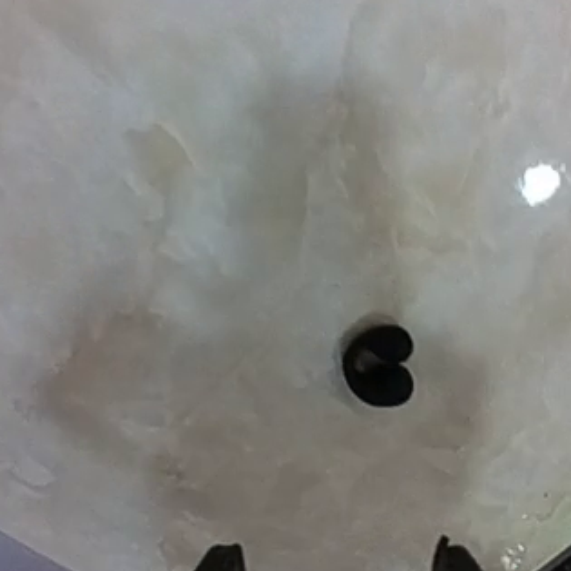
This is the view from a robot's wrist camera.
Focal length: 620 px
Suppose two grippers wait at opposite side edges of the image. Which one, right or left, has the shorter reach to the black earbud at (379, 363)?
Right
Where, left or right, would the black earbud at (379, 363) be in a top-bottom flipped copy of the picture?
Right
